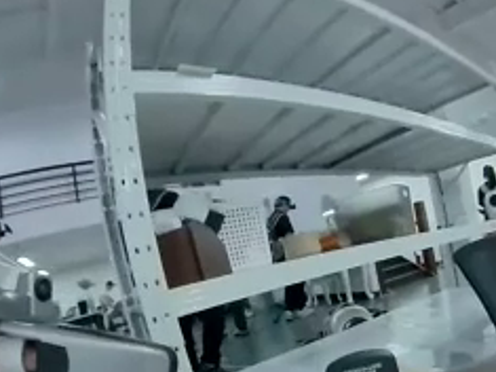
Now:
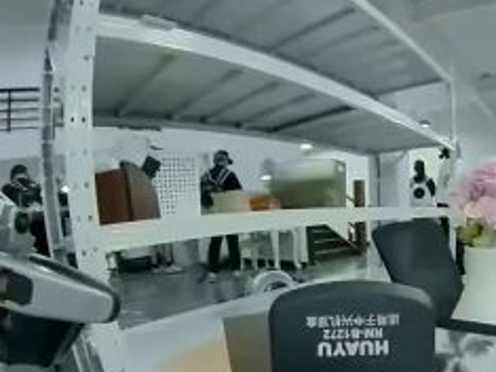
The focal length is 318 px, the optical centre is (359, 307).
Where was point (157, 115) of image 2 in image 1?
[213, 168]
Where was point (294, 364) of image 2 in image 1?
moved
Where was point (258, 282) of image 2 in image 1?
[336, 319]
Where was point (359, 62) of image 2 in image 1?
[404, 81]
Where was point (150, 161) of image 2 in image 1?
[214, 215]
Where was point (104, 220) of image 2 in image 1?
[172, 283]
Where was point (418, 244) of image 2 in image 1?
[495, 261]
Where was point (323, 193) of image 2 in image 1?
[391, 221]
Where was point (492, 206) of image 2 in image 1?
out of view
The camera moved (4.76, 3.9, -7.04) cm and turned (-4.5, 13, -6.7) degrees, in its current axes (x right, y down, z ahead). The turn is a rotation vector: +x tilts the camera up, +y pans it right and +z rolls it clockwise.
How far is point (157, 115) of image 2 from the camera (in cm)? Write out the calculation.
Same point in image 1: (213, 168)
Lens distortion: too large to triangulate
Depth ~ 97.2 cm
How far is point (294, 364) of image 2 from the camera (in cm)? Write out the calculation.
Same point in image 1: it moved, so can't triangulate
Depth ~ 9.4 cm
